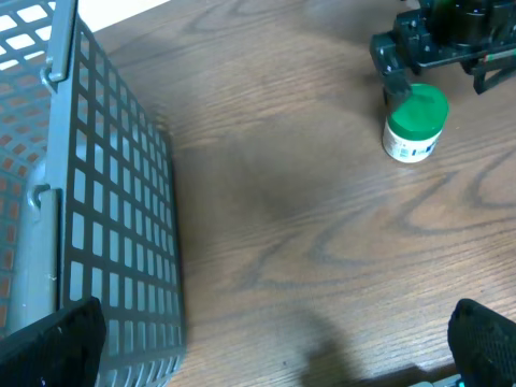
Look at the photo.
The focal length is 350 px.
1. Moving sideways, through which edge could the small container at pixel 415,124 leave the frame only after the longer trip: right or left?
(a) right
(b) left
b
2. Would lifting the grey basket at pixel 54,230 straight up in the picture leave it on the right side of the image?
(a) yes
(b) no
b
